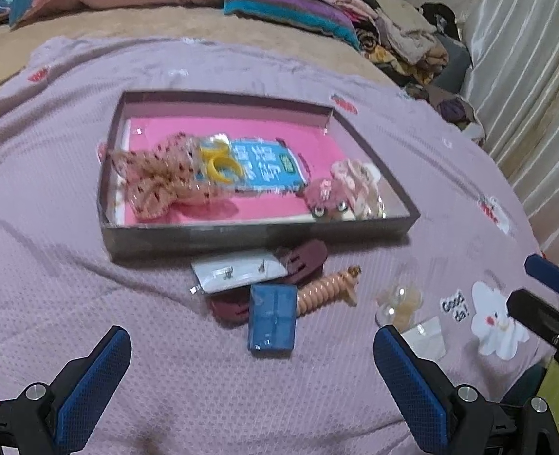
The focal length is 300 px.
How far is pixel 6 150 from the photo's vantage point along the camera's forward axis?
23.1 centimetres

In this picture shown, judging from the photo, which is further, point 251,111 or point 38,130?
point 251,111

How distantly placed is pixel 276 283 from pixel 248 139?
0.199 meters

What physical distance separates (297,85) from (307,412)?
21.10 inches

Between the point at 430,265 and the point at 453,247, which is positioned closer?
the point at 430,265

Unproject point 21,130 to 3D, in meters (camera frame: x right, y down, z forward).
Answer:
(-0.307, -0.126, 0.249)

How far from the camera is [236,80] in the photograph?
1.531 feet

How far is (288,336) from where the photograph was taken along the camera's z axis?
7.41 inches

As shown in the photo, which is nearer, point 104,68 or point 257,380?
point 257,380

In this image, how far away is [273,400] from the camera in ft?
0.569

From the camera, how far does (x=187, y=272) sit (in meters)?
0.215

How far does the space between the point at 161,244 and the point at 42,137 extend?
0.228m

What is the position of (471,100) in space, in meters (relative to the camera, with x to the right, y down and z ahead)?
(1.307, -0.867, 1.586)

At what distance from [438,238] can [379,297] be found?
150 millimetres

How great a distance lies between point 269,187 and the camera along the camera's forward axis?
30.4 cm

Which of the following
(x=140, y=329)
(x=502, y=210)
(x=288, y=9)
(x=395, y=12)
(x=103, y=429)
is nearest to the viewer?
(x=103, y=429)

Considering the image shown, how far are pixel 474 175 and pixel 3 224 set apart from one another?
2.455 feet

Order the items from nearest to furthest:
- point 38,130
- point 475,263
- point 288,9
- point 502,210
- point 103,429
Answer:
1. point 103,429
2. point 38,130
3. point 475,263
4. point 502,210
5. point 288,9

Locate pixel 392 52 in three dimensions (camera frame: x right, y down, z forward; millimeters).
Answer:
(710, -1070, 1526)

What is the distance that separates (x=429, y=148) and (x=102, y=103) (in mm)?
573

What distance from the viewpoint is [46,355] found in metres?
0.139

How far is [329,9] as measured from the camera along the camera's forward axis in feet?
3.484

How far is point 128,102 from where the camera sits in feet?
1.024
